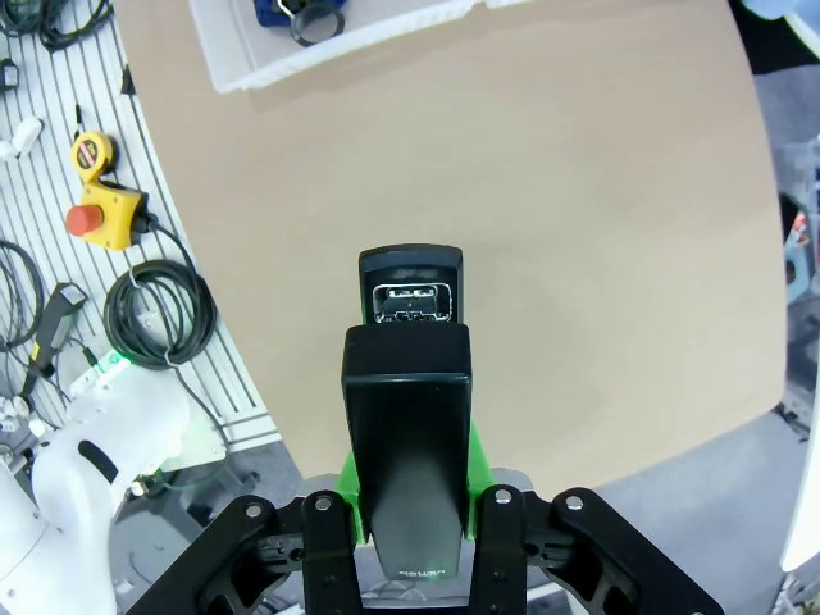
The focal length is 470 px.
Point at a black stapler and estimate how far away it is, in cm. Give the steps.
Pixel: (408, 423)
Endpoints: (347, 412), (469, 412)
Span in the image = 469 - 347 = 122 px
Physical span: about 2.5 cm
Distance = focal length * physical span / span in the image = 470 * 2.5 / 122 = 9.6 cm
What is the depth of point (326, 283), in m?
0.42
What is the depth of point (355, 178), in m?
0.39
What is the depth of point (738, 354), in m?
0.44
